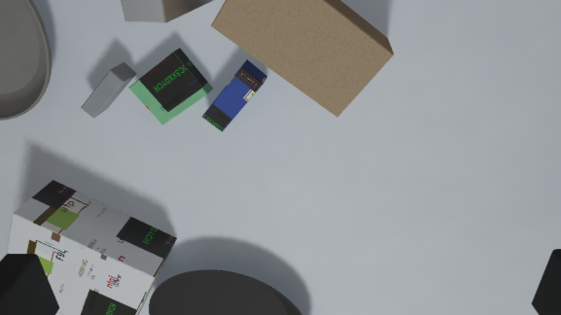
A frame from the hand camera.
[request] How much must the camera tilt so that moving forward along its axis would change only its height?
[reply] About 34 deg
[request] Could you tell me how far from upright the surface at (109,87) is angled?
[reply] About 89 deg
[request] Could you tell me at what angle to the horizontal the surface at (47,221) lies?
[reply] About 89 deg
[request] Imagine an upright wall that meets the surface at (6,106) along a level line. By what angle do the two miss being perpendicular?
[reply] About 34 deg
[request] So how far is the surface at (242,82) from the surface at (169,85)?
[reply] About 7 cm
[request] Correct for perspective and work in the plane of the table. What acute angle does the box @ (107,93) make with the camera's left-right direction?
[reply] About 46 deg
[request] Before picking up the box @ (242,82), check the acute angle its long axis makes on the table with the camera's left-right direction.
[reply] About 52 deg
